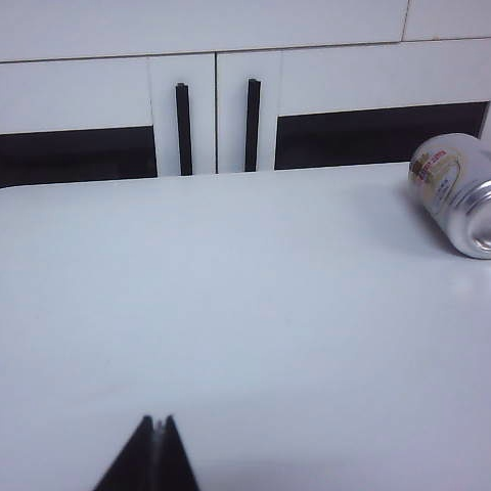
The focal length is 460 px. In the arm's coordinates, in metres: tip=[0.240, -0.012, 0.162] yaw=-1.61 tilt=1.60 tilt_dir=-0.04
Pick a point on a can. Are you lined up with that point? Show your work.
Can: at (471, 197)
Going straight down, the gripper lands: below the picture
Offset right in the picture: about 0.191 m
Offset up in the picture: about 0.238 m
Picture right, in the arm's axes = (cos(yaw), sin(yaw)) = (cos(-1.61), sin(-1.61)) = (-0.039, -0.999)
Picture up, in the arm's axes = (-sin(yaw), cos(yaw)) = (0.999, -0.039)
Move = offset right * picture right + offset up * picture up = 0.191 * (-0.039, -0.999) + 0.238 * (0.999, -0.039) = (0.230, -0.200) m
New position = tip + move = (0.240, -0.012) + (0.230, -0.200) = (0.470, -0.212) m
Distance to move = sqrt(0.230^2 + (-0.200)^2) = 0.305 m
Lined up (within 0.02 m)? 0.305 >= 0.02, so no
